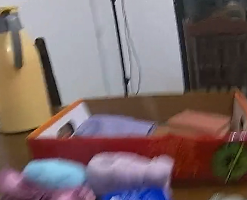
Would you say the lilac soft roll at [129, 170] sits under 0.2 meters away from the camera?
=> No.
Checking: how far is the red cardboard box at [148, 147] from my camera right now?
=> ~0.36 meters.
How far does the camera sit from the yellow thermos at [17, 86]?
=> ~0.64 meters.
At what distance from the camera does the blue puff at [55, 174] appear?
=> ~0.31 meters.
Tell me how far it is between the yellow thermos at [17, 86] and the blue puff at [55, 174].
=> ~0.38 meters.
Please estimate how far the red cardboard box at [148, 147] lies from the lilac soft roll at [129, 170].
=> ~0.05 meters.
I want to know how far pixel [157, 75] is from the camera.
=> ~2.09 meters.
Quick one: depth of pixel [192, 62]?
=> ~1.36 meters.
